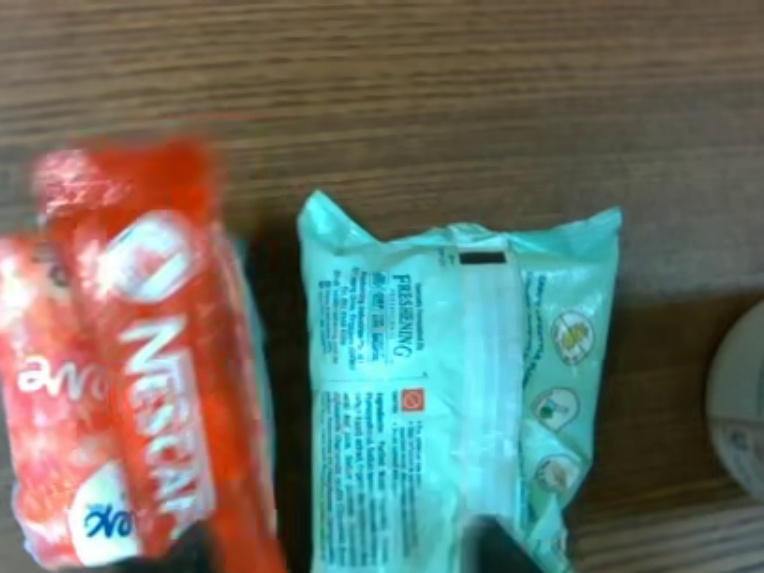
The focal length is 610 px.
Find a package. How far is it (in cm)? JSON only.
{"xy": [461, 309], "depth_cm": 13.7}
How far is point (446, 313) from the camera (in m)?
0.14
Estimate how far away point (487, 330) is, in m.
0.14
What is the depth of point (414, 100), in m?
0.17
